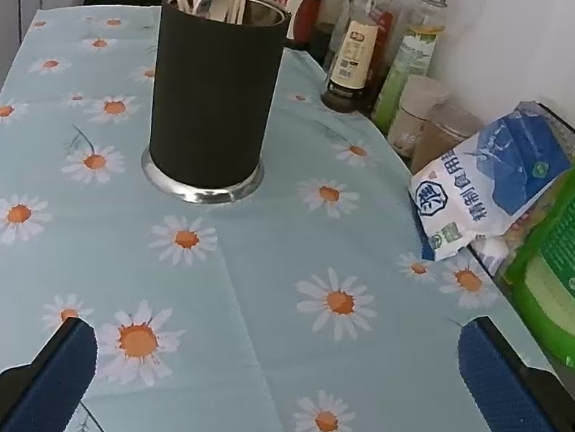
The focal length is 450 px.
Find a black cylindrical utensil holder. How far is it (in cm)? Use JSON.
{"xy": [214, 69], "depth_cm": 33.3}
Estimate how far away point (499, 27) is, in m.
0.443
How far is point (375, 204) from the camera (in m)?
0.456
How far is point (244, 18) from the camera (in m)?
0.395
